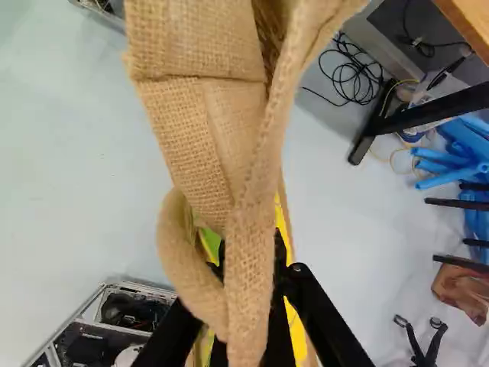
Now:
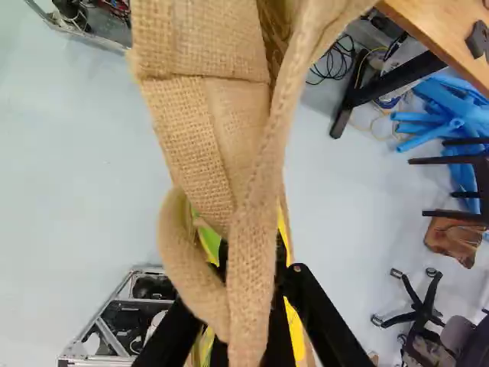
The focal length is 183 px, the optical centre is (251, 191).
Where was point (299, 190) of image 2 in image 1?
[307, 215]
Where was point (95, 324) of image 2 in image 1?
[44, 353]
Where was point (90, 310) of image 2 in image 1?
[50, 320]
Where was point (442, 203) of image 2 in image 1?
[454, 250]
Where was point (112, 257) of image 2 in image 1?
[86, 262]
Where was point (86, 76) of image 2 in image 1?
[97, 57]
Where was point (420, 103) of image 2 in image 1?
[442, 142]
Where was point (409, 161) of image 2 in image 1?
[425, 200]
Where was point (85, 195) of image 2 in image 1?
[69, 187]
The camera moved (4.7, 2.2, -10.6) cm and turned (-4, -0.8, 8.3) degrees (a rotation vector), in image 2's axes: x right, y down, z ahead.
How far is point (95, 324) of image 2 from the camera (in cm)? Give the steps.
Match in image 1: (44, 353)
Lens distortion: too large to triangulate
Estimated depth ≈ 54.2 cm
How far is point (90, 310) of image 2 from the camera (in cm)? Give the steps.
Match in image 1: (50, 320)
Lens distortion: too large to triangulate
Estimated depth ≈ 92.8 cm
